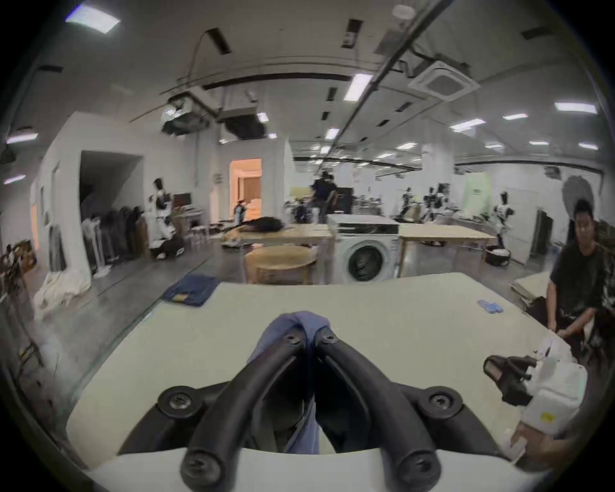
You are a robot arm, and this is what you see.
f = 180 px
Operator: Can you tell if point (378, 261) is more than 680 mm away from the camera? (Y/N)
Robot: Y
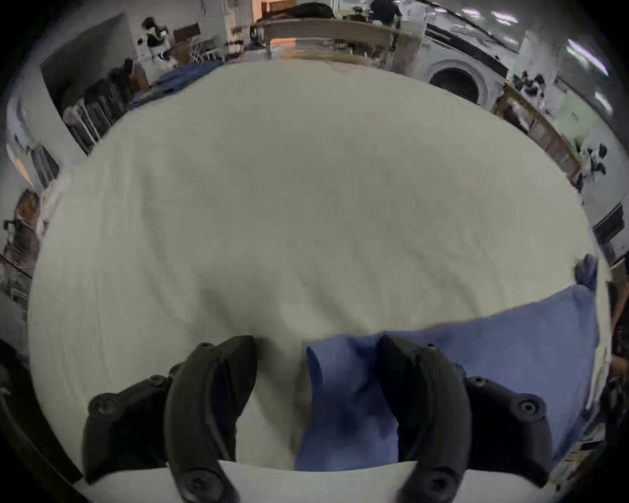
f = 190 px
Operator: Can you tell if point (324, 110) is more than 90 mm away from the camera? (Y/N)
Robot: Y
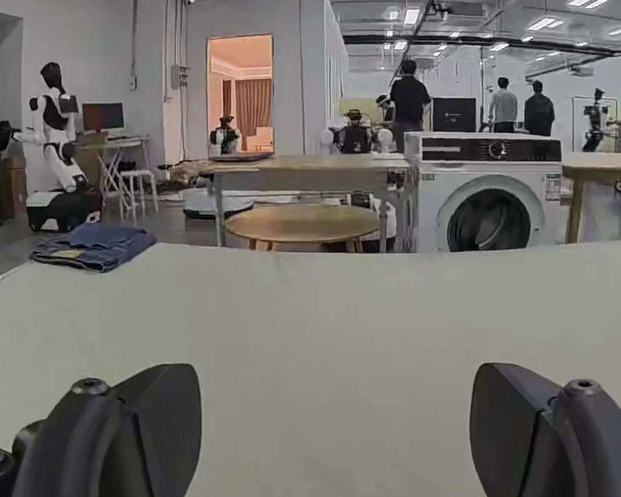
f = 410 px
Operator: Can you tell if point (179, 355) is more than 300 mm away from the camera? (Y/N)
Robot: Y
